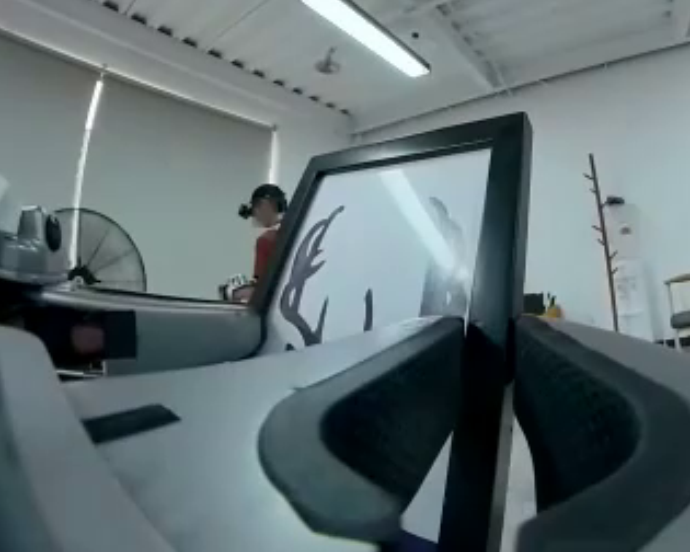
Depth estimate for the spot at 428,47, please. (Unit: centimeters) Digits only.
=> 224.8
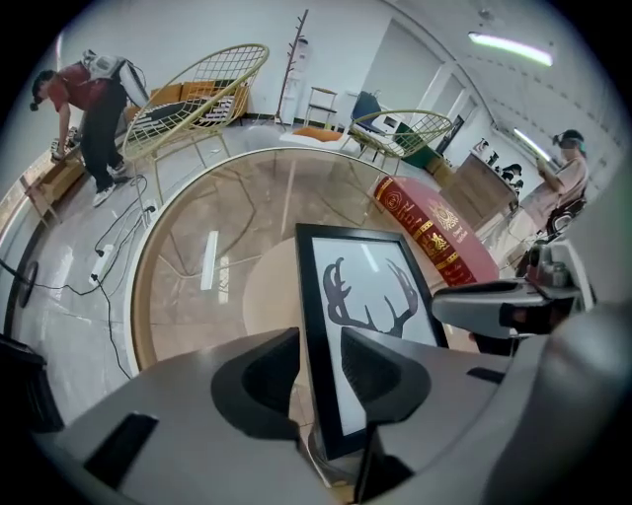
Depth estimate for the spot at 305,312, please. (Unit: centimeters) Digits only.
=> 10.8
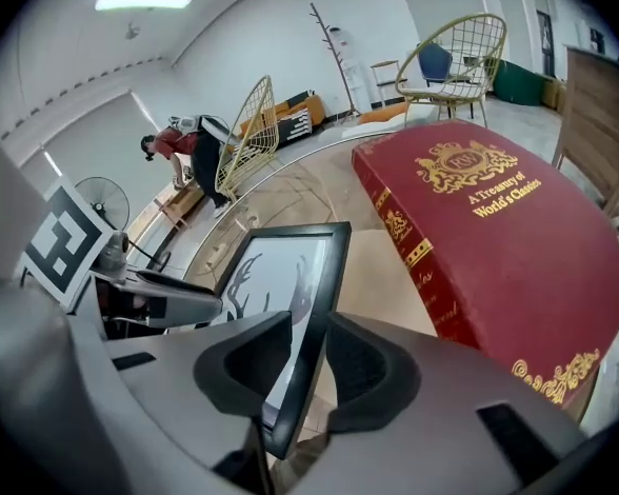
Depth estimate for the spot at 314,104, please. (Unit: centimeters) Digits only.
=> 179.2
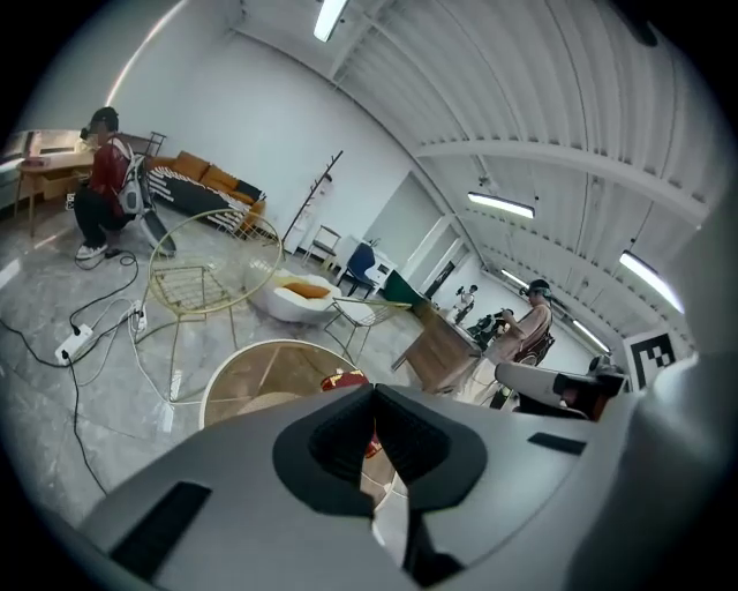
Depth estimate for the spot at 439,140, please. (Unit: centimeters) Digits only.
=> 199.2
